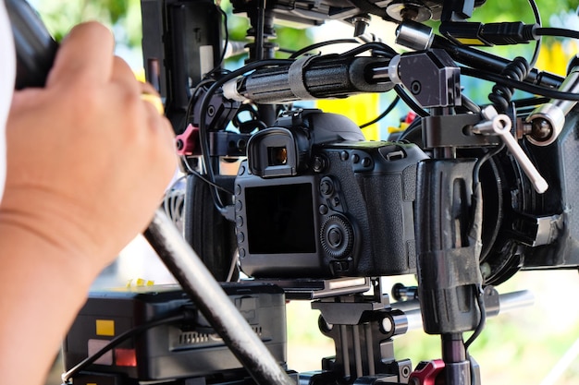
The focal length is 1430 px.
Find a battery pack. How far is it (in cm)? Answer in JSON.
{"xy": [170, 338], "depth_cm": 83.1}
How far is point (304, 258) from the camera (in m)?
1.05
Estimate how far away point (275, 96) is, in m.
1.07
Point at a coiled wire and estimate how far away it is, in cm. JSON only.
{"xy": [505, 90], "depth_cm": 101.7}
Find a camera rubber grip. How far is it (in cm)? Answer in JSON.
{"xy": [447, 246], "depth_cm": 95.5}
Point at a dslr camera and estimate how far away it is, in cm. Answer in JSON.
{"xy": [326, 200], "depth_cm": 104.1}
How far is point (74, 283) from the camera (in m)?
0.64
